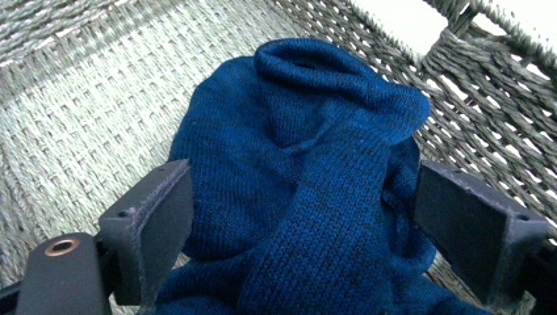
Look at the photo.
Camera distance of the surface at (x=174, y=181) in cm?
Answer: About 8.3cm.
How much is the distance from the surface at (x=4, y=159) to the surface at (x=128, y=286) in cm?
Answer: About 23.3cm.
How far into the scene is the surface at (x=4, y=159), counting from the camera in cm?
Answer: About 21.8cm.
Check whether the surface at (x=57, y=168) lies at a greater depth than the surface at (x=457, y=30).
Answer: Yep.
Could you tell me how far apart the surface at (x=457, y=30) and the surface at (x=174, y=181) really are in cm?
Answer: About 13.7cm.
